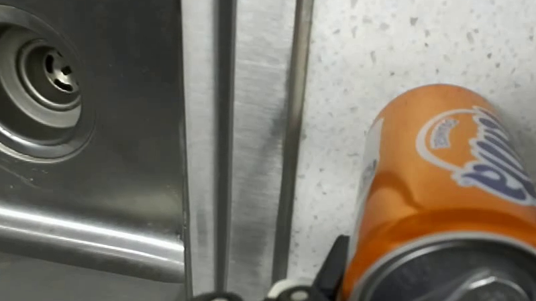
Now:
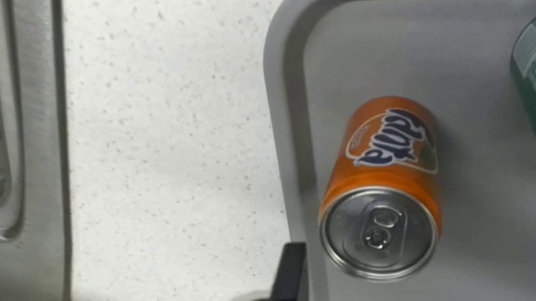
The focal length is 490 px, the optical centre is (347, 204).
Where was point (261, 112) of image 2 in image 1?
out of view
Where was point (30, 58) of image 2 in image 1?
[245, 194]
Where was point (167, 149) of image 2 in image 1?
hidden
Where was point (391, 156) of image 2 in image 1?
moved
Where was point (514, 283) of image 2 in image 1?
out of view
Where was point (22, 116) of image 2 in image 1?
[224, 269]
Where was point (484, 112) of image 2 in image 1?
out of view
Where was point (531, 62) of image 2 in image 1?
out of view
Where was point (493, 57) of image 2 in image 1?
out of view
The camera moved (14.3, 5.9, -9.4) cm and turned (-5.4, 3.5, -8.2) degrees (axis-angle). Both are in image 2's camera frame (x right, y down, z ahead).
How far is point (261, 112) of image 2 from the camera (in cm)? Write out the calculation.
Same point in image 1: out of view, so can't triangulate
Depth ~ 31.2 cm
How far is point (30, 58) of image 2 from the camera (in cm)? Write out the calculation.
Same point in image 1: (245, 194)
Lens distortion: small
Corrected for the turn = (245, 194) rotated by (5.4, -3.5, 8.2) degrees = (218, 130)
Disparity in x = 218 - 30 = 188 px
Pixels from centre = 218 - 347 = -129 px
Depth = (focal length * move right - pixels from centre * move ahead) / disparity = (490 * 14.3 - (-129) * (-9.4)) / 188 = (7007 - 1212.6) / 188 = 5794.4 / 188 = 30.8 cm
